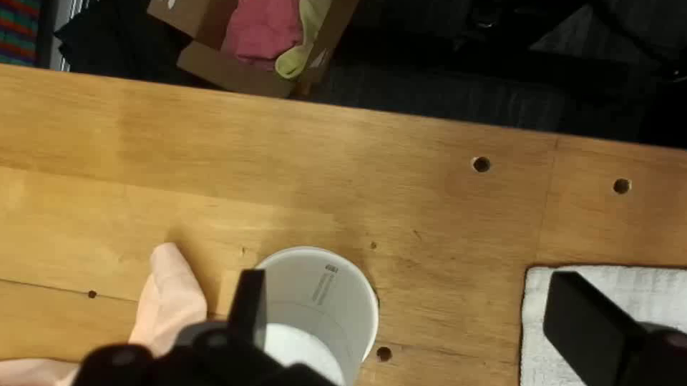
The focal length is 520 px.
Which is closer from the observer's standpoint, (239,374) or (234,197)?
(239,374)

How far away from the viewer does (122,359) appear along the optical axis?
10.1 cm

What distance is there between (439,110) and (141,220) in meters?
0.980

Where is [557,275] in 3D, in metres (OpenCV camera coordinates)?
(0.062, 0.024, 0.157)

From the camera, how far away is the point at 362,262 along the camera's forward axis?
0.332 metres

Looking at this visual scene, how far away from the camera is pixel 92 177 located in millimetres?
339

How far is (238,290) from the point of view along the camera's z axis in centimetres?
13.9

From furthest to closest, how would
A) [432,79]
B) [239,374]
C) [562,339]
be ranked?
[432,79] > [562,339] > [239,374]

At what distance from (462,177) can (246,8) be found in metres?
0.913

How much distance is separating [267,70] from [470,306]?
914mm

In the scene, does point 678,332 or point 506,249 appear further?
point 506,249

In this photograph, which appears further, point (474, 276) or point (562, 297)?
point (474, 276)

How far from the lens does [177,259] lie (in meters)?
0.311

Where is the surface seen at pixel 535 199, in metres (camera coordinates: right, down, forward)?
(0.115, 0.004, 0.325)

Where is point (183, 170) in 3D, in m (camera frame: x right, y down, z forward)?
(-0.104, -0.015, 0.335)

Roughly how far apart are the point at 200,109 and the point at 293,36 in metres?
0.829

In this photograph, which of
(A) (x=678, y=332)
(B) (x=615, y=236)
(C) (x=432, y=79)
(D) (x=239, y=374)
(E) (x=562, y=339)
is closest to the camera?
(D) (x=239, y=374)

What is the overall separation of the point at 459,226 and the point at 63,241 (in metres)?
0.261

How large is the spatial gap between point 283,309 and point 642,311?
0.741 ft

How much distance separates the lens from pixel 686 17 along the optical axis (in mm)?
1177

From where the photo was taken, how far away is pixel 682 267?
1.059ft

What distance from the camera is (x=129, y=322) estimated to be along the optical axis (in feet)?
1.124

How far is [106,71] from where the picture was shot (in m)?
1.174
